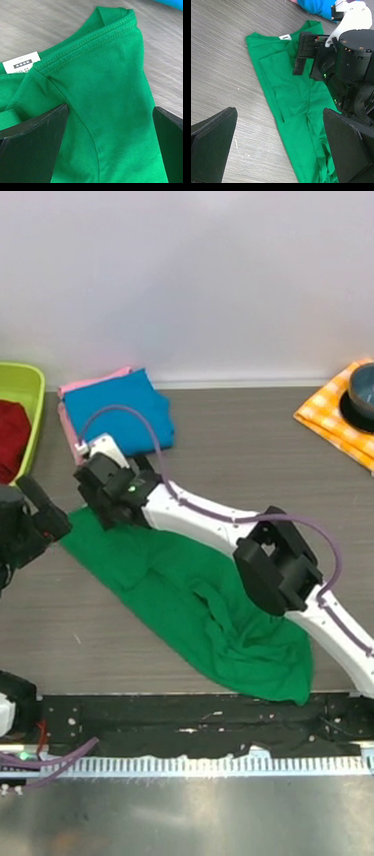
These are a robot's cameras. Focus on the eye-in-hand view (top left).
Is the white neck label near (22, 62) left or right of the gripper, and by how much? Left: 8.1 cm
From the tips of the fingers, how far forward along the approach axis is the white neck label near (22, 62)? 2.5 cm
